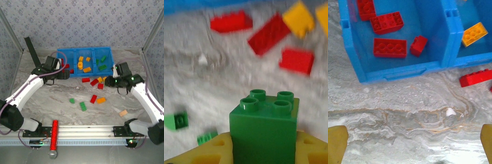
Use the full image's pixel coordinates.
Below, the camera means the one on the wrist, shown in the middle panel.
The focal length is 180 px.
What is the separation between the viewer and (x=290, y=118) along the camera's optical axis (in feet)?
0.251

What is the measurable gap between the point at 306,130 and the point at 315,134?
13 millimetres

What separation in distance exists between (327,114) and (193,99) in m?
0.242

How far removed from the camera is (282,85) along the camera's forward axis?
27.6 cm

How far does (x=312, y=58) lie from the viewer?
0.784 ft

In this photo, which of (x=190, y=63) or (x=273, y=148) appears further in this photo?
(x=190, y=63)

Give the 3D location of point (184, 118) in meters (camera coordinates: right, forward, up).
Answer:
(-0.118, 0.360, -0.069)

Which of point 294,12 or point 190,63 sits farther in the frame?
point 190,63

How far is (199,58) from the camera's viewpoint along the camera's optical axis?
35.1 cm

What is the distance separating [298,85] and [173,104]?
0.836ft

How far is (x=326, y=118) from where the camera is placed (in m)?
0.246

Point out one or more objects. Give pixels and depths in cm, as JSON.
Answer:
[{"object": "tall green brick", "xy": [263, 135], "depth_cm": 8.1}]

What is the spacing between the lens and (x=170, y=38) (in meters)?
0.388

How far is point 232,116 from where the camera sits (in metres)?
0.084

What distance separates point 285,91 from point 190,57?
0.969 feet

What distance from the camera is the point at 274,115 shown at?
0.262 ft

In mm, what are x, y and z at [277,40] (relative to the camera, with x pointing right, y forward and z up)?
(48, 265, 62)
